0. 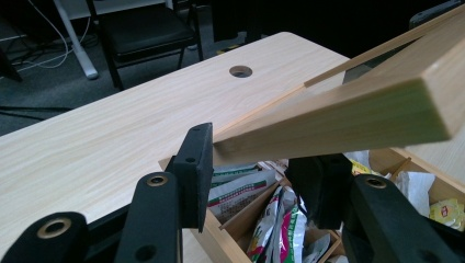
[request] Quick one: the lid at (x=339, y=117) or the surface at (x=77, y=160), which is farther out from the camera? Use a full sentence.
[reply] Between the surface at (x=77, y=160) and the lid at (x=339, y=117), the greater distance from the camera belongs to the surface at (x=77, y=160).
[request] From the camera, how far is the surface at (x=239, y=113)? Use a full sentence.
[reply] The surface at (x=239, y=113) has a depth from the camera of 0.415 m.
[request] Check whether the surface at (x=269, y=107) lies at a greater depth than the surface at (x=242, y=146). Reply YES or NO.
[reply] YES
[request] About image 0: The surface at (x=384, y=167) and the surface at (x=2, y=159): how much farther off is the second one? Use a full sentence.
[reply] Measured from the camera, the surface at (x=2, y=159) sits behind the surface at (x=384, y=167) by 0.046 m.
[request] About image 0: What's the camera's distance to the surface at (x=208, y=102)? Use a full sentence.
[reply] The image puts the surface at (x=208, y=102) at a depth of 0.432 m.
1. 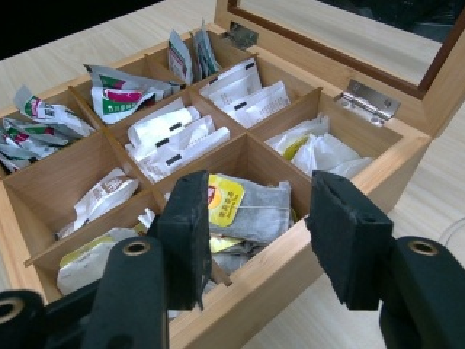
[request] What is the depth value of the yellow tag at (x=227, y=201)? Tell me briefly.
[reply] The depth of the yellow tag at (x=227, y=201) is 0.184 m.
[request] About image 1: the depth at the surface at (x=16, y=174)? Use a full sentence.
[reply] The distance from the camera to the surface at (x=16, y=174) is 0.194 m.
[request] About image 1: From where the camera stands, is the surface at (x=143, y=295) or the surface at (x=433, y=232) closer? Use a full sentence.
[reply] Comparing the surface at (x=143, y=295) and the surface at (x=433, y=232), the smaller distance from the camera belongs to the surface at (x=143, y=295).
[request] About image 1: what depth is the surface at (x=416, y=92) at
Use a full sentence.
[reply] Along the camera's viewing axis, the surface at (x=416, y=92) is 0.193 m out.
